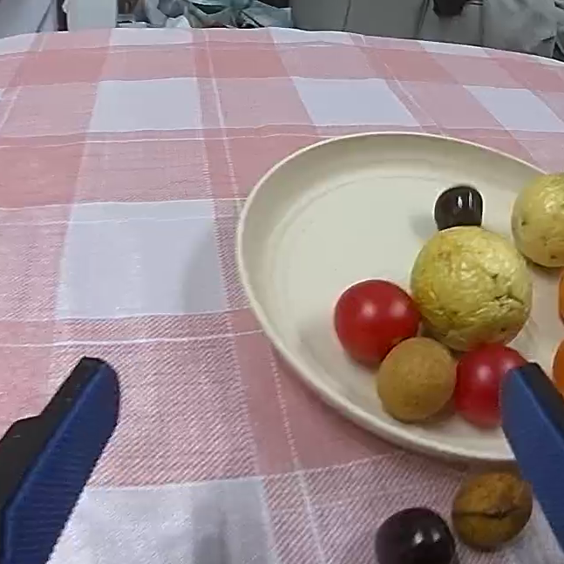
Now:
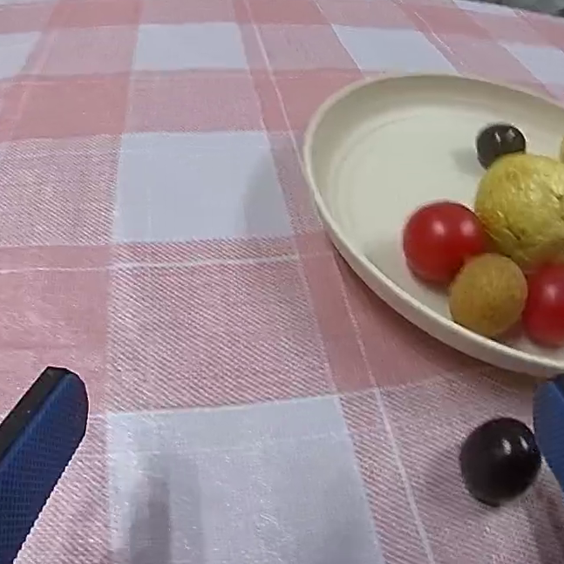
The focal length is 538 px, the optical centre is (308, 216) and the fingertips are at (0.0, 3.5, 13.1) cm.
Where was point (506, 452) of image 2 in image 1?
[418, 543]
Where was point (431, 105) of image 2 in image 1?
[383, 167]
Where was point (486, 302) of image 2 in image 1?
[408, 391]
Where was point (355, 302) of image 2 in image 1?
[285, 383]
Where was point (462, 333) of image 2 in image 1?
[377, 423]
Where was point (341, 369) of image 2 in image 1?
[266, 451]
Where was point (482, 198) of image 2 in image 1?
[416, 276]
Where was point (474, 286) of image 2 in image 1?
[397, 373]
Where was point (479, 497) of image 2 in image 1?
out of view
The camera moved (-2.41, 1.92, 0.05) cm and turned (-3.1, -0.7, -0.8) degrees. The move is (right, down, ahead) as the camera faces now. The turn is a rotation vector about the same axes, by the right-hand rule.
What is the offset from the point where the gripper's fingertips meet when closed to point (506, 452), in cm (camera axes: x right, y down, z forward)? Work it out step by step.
Same point in image 1: (418, 543)
Lens distortion: too large to triangulate
Depth ≈ 13.0 cm
Right of the camera ≈ 5.4 cm
Down from the camera ≈ 6.5 cm
From the fingertips = (right, down, depth) - fingertips = (5.4, 6.5, 13.0) - (0.0, 3.5, 13.1) = (5.4, 3.0, -0.1) cm
Would the fingertips close on that exact spot? no
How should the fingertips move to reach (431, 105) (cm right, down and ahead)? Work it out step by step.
Same point in image 1: (383, 167)
Lens distortion: too large to triangulate
Depth ≈ 29.0 cm
Right of the camera ≈ 6.9 cm
Down from the camera ≈ -6.2 cm
From the fingertips = (right, down, depth) - fingertips = (6.9, -6.2, 29.0) - (0.0, 3.5, 13.1) = (6.9, -9.7, 15.9) cm
Would the fingertips close on that exact spot? no
